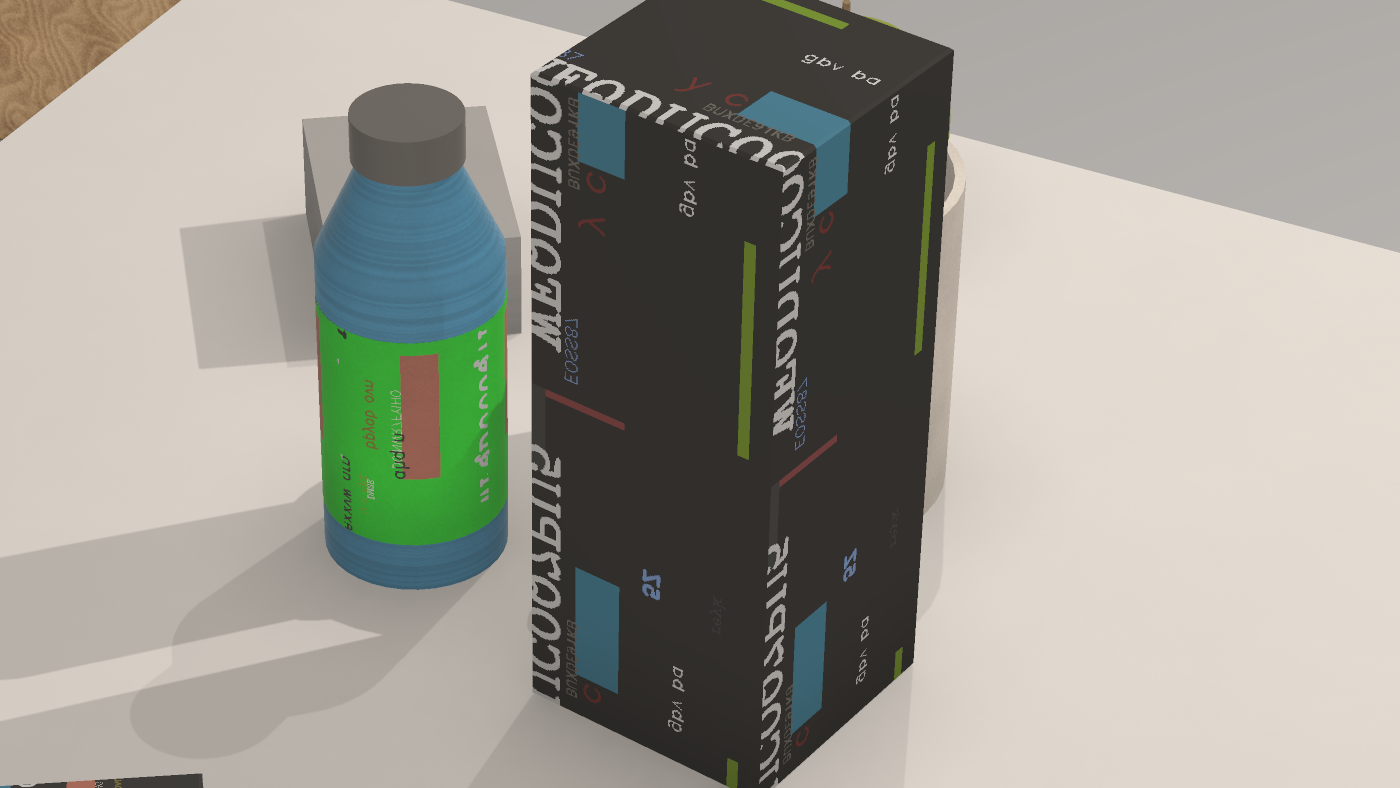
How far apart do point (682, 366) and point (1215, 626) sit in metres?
0.199

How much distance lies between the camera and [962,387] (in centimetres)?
115.1

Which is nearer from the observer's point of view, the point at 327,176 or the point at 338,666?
the point at 338,666

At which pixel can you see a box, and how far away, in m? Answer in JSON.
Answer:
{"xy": [732, 372], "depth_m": 0.929}

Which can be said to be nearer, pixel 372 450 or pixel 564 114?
pixel 564 114

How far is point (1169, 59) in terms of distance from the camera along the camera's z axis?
2.683m

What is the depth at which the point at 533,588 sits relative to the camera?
1009 millimetres

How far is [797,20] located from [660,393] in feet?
0.313

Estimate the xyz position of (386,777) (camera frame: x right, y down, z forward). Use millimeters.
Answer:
(-79, 97, 1000)

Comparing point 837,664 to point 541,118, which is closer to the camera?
point 541,118

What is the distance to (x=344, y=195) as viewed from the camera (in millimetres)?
1019

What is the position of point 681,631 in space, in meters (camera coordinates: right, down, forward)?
(-0.005, 0.059, 0.982)

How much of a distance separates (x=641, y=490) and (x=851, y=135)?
0.368 feet

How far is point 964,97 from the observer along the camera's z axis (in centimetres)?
263.4

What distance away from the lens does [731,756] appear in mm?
993

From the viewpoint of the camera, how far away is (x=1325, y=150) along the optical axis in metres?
2.587

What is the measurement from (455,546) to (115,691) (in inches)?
3.92

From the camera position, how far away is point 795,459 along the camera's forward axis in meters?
0.945
